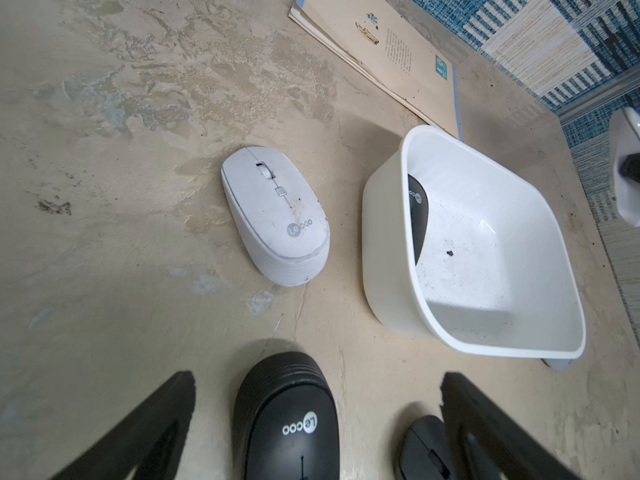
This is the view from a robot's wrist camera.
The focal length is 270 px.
From fingertips to the black mouse located at 284,415, what's the distance (centimetres)? Number only.
6.0
What move in the plane perpendicular to the gripper's axis makes the tool tip face the white mouse located at 276,209 head-on (centimetres)?
left by 2.9, up by 2.3
you're the gripper. is the shallow white plastic storage box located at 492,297 less than 20 cm from your fingertips? Yes or no?
No
What is the depth gap between the gripper fingertips and the white mouse located at 276,209, along the approach direction only (centimetres)? Number only.
9.8
